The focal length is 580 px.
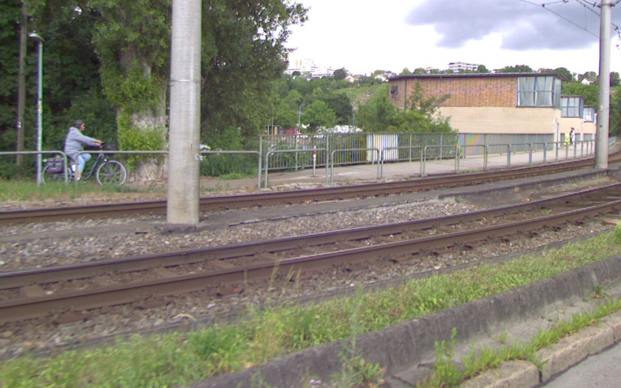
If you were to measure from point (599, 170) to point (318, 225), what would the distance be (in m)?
12.3

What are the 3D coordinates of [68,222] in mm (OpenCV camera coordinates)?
(-3339, 367, 8185)

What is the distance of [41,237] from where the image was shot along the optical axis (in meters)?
7.02

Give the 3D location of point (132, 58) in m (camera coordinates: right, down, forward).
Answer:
(-4.75, -3.50, 15.41)

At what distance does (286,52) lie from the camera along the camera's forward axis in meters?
24.1

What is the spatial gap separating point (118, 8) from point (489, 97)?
34595mm

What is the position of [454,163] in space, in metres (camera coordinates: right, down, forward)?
(5.64, -1.13, 22.37)

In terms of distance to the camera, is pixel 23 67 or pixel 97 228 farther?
pixel 23 67

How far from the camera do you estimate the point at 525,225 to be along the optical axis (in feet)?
26.4

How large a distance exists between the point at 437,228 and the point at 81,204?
6.19m

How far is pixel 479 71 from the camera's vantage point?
43.6m

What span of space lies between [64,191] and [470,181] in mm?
9650

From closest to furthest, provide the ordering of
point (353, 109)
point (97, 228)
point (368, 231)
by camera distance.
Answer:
point (97, 228), point (368, 231), point (353, 109)

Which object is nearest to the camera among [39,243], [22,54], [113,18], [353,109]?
[39,243]

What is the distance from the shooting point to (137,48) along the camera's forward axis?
50.3 ft

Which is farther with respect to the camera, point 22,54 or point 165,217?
point 22,54

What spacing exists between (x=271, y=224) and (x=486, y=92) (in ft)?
127

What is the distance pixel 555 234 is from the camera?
25.6 feet

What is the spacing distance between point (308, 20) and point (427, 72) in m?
25.7

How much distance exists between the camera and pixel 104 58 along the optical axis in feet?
49.9

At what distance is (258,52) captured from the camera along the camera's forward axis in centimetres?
2313

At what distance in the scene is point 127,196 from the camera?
471 inches

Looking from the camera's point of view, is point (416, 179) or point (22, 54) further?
point (22, 54)
